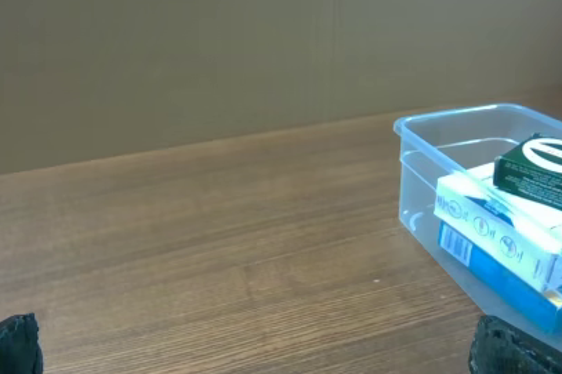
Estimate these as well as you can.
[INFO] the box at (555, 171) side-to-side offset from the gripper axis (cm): right 20.0
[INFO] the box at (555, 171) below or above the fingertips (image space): above
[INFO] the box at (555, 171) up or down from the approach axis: down
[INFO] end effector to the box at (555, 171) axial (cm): 20.0
